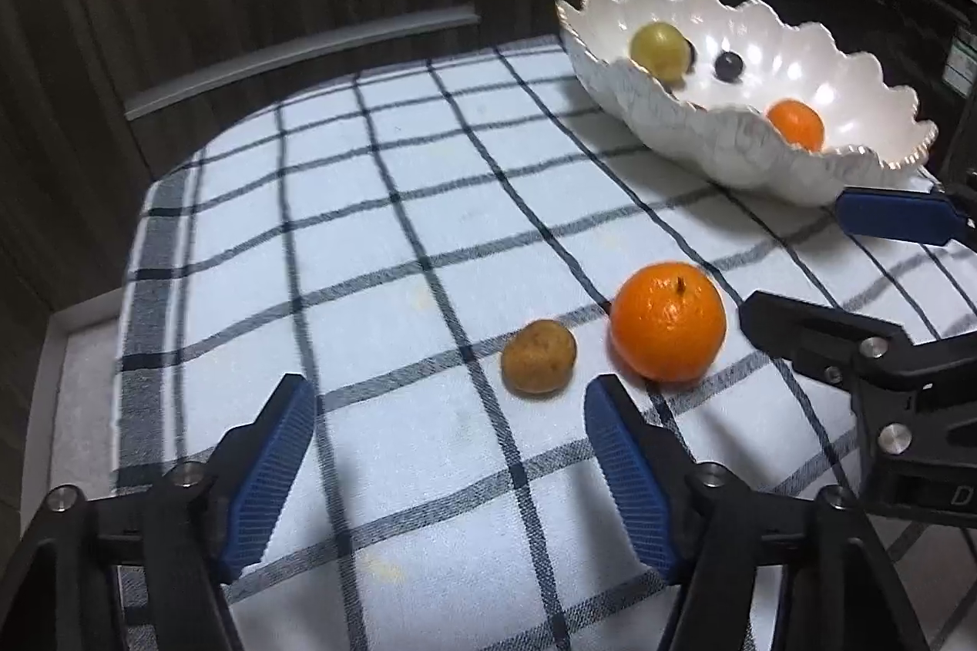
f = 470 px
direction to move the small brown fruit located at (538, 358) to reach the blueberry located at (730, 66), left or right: right
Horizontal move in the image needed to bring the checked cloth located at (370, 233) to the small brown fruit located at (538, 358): right.
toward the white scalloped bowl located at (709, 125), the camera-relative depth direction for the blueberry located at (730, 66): closer
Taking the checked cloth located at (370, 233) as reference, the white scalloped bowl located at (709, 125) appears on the right side in the photo.
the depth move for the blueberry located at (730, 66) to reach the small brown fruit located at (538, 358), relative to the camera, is closer
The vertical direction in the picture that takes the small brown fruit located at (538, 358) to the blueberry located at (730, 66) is up.
